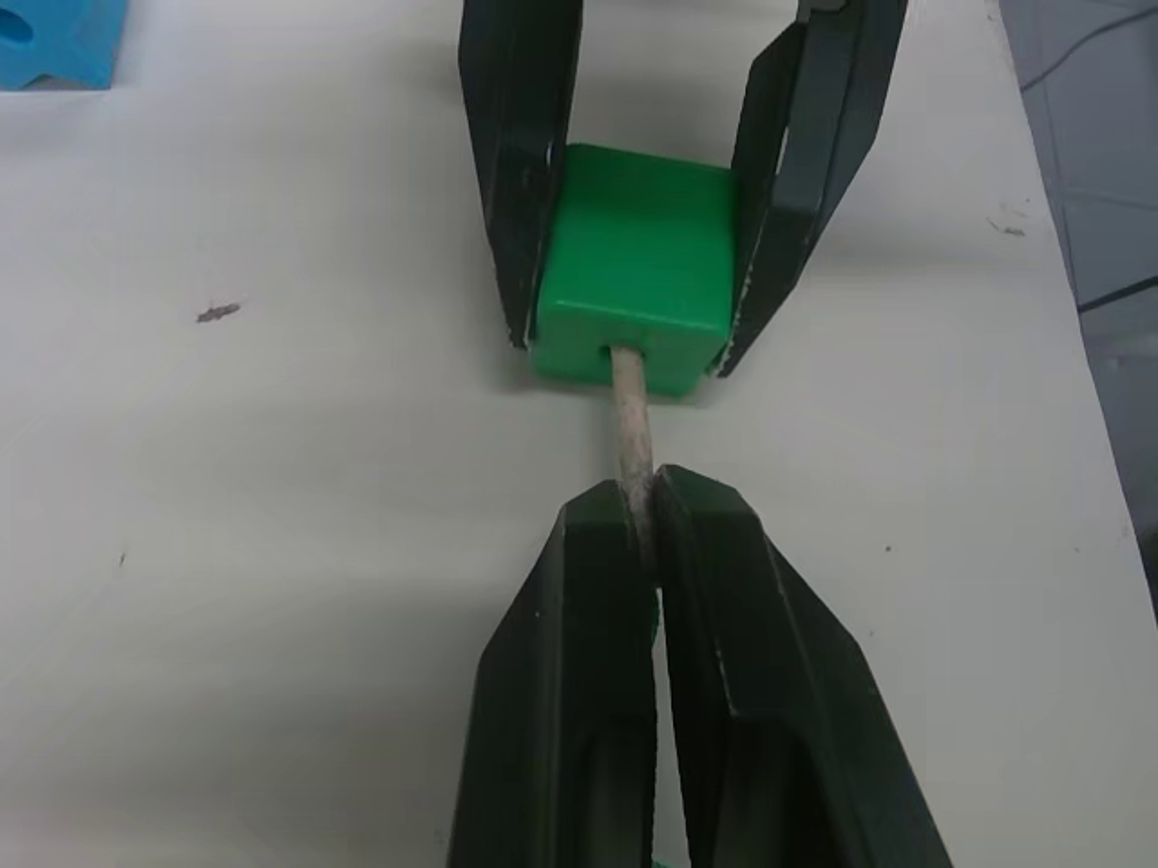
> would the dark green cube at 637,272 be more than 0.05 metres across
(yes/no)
no
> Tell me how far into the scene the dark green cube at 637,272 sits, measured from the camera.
10.5 centimetres
